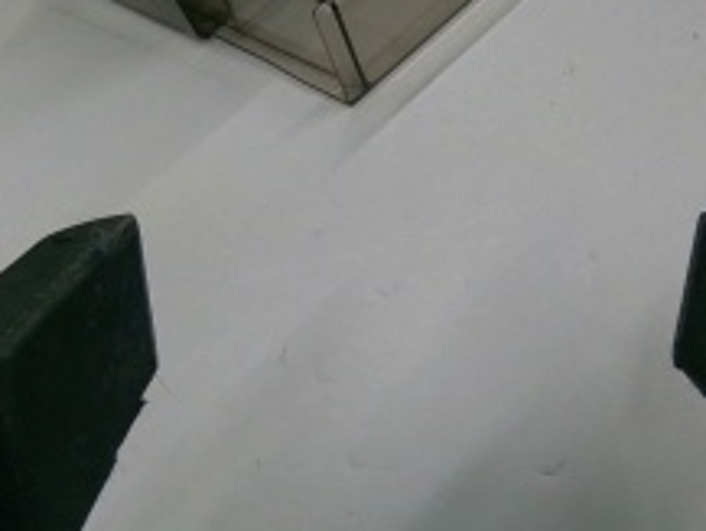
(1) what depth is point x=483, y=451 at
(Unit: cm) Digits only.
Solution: 12.5
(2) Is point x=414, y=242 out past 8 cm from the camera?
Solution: Yep
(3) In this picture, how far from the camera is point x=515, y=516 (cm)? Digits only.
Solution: 11.6
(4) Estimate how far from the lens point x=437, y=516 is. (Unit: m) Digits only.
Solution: 0.120
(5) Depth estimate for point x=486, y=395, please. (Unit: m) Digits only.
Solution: 0.132
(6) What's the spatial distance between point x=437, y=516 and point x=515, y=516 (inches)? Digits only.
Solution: 0.5
